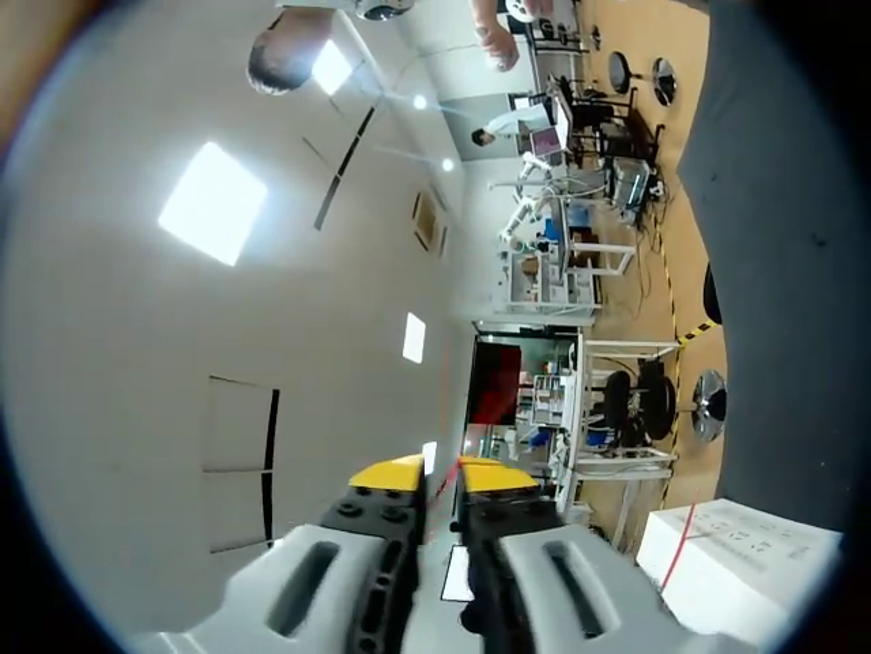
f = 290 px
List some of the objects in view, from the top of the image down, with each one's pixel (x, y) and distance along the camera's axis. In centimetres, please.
- white cardboard box: [557, 293]; 414.2 cm
- square ceiling light: [414, 338]; 373.9 cm
- red display screen: [496, 367]; 210.1 cm
- black round stool: [618, 384]; 129.1 cm
- black round stool: [659, 406]; 105.8 cm
- white workbench: [583, 462]; 140.4 cm

